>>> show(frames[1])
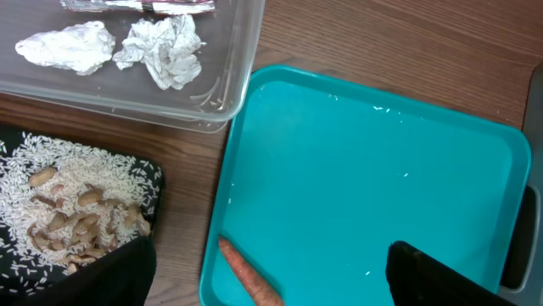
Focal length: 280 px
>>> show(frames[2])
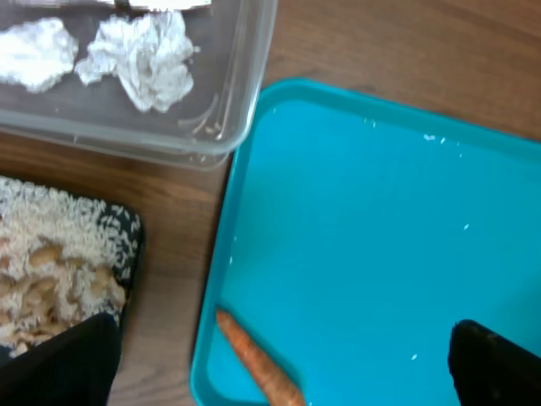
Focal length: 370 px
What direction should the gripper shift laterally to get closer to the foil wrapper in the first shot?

left

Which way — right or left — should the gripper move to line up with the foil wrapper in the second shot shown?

left

